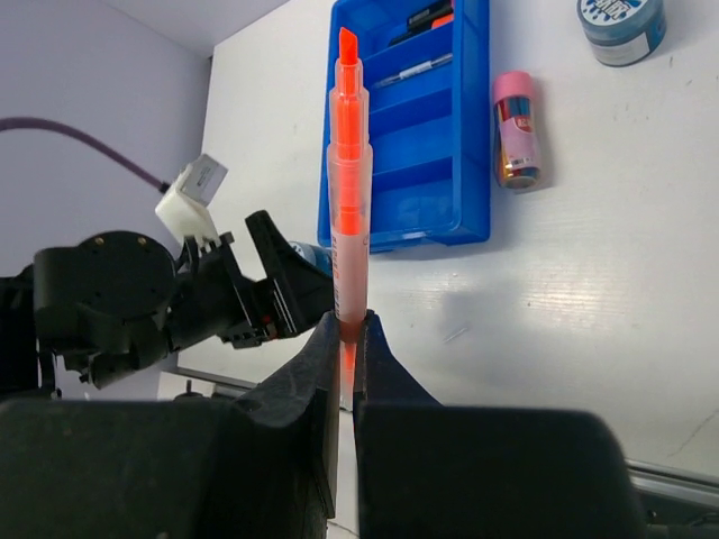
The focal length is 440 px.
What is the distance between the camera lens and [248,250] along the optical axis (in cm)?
78.5

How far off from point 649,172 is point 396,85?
0.347 m

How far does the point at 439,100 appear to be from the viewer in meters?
0.526

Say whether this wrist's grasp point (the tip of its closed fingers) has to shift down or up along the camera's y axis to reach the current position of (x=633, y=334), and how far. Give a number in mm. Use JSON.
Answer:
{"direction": "down", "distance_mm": 43}

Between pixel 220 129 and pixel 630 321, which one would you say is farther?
pixel 220 129

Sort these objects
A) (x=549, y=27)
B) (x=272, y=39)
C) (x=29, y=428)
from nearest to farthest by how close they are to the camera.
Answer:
(x=29, y=428) → (x=549, y=27) → (x=272, y=39)

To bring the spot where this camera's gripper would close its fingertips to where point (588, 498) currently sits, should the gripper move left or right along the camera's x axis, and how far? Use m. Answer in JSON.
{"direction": "right", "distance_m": 0.021}

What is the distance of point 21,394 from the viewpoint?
0.256m

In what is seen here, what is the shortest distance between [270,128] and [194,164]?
48.8 centimetres

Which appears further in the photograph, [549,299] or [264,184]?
[264,184]

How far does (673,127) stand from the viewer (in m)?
0.403

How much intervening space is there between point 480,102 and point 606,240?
0.669 ft

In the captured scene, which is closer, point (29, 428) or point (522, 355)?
point (29, 428)

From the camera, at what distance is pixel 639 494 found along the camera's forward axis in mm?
377

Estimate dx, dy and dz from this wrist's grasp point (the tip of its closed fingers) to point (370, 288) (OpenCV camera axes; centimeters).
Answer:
(0.7, 1.0, 45.1)

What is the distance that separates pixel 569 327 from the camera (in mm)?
435

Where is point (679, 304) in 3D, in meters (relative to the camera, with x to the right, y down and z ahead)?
(0.271, 0.034, 0.382)

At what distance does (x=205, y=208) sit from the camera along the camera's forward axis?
34.1 centimetres

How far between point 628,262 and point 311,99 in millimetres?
544

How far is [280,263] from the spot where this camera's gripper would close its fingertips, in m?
0.201

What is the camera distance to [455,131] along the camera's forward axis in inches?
17.80

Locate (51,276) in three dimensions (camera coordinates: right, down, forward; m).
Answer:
(-0.169, 0.006, 0.231)

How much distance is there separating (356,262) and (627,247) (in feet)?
1.266

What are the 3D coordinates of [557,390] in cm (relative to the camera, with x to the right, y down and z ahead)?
(18.6, 12.3, 43.4)

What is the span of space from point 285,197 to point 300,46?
0.275 m

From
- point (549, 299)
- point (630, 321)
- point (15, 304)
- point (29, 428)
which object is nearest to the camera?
point (29, 428)

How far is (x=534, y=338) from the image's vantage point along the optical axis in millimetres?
456
